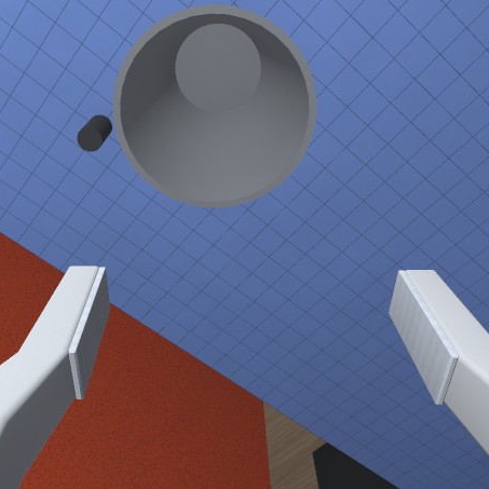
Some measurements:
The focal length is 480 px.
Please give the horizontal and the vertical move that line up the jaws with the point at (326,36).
5.7 cm to the right, 3.4 cm up

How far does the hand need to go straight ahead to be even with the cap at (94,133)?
about 17.7 cm

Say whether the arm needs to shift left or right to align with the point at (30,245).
left

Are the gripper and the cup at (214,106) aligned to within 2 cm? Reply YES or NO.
YES

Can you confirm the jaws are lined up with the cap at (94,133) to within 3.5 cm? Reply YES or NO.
NO

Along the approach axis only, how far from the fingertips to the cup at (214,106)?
about 19.9 cm

